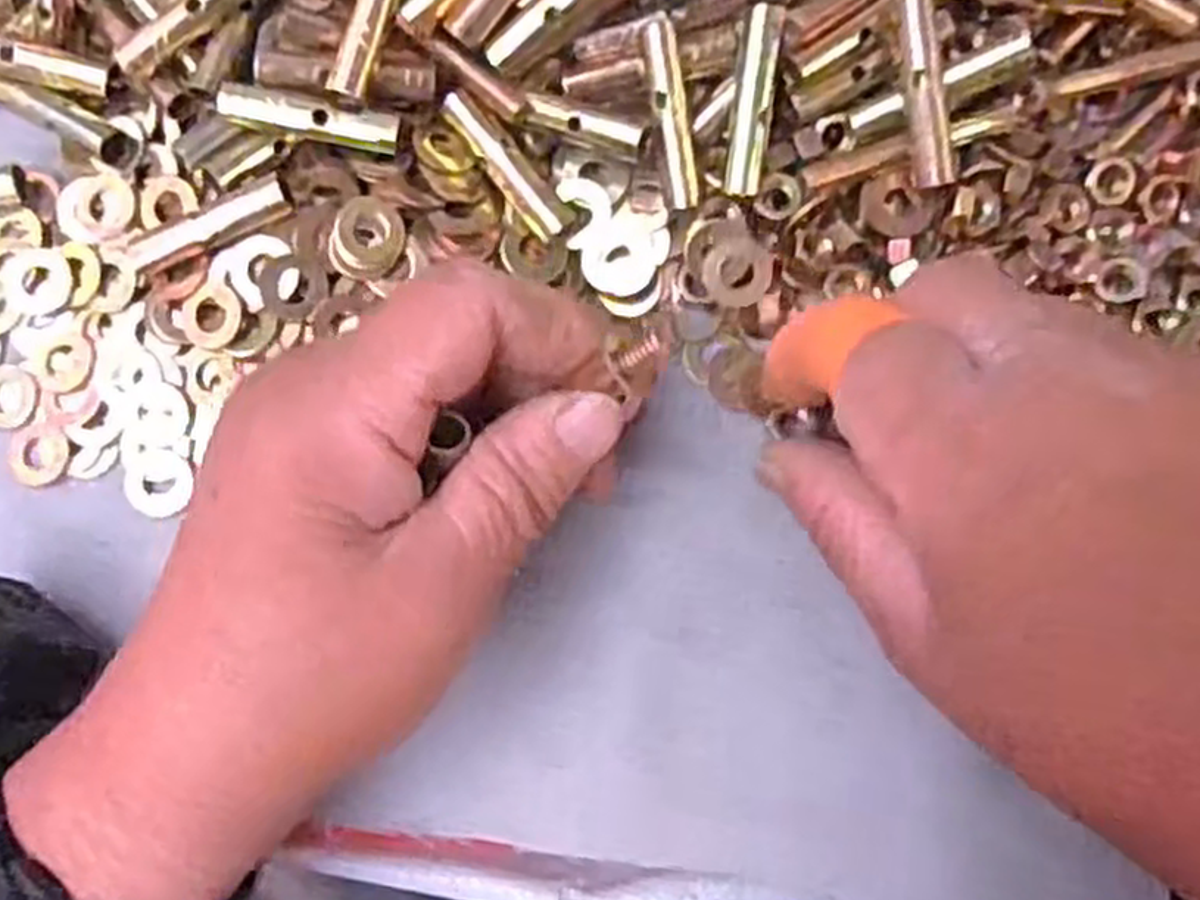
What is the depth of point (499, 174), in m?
0.262
